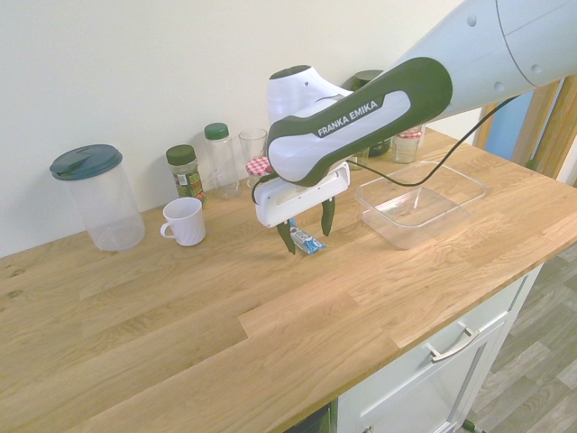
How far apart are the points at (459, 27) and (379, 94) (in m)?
0.087
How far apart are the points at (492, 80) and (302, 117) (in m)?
0.211
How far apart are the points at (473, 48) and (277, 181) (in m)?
0.369
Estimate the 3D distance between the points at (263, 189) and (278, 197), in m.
0.030
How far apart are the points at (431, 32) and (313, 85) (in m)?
0.200
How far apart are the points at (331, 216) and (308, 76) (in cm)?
30.2
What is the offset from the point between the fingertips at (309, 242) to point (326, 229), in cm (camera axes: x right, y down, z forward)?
3.6, -2.7, -0.2
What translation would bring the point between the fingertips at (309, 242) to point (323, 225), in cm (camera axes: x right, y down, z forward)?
2.9, -3.4, 0.6
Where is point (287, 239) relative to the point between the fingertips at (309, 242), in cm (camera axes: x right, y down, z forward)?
-4.7, -0.9, -4.9
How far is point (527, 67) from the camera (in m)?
0.308
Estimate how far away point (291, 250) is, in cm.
71.5
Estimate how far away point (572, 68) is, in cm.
30.0
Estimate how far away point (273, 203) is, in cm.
62.0
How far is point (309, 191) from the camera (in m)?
0.655
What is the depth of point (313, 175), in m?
0.456
